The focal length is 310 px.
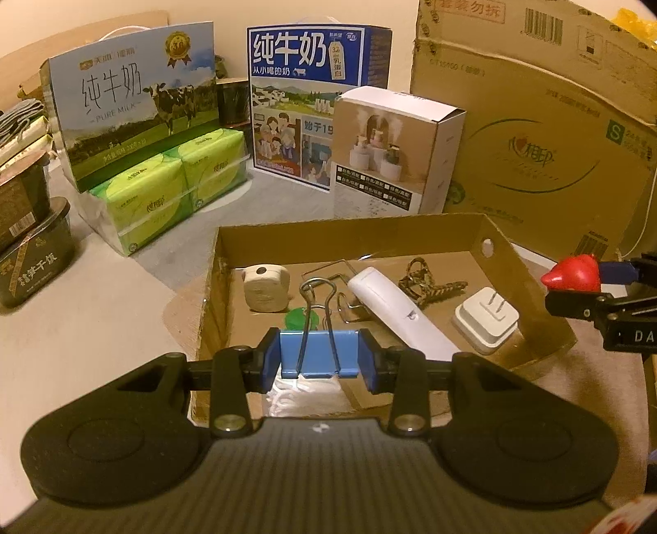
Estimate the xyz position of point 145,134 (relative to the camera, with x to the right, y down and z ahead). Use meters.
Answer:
(-0.256, -0.184, 0.370)

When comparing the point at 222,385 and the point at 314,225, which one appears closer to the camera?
the point at 222,385

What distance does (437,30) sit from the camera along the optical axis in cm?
31.0

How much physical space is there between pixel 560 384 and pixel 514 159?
0.301 m

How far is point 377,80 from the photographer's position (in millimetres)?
390

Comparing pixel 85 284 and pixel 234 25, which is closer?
pixel 85 284

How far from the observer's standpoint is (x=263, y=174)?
0.546 metres

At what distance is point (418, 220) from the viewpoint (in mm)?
349

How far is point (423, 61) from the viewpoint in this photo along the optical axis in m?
0.347

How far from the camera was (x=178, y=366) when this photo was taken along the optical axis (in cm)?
8.3

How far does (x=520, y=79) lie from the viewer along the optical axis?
28.4 cm

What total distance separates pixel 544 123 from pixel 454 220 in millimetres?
196

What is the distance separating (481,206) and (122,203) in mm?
510

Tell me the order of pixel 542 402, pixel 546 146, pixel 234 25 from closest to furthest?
pixel 542 402, pixel 546 146, pixel 234 25

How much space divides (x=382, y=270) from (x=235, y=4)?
1.363m

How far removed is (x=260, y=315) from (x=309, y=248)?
3.80 inches

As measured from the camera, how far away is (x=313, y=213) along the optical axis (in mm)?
456

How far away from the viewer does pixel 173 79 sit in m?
0.361

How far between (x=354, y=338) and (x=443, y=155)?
0.922 ft

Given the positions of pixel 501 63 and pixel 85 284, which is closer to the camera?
pixel 501 63

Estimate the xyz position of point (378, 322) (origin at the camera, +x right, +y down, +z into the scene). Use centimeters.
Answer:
(6.0, 6.3, 30.5)

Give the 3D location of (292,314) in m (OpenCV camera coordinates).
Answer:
(-0.025, 0.048, 0.272)

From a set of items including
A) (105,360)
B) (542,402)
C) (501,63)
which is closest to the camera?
(542,402)
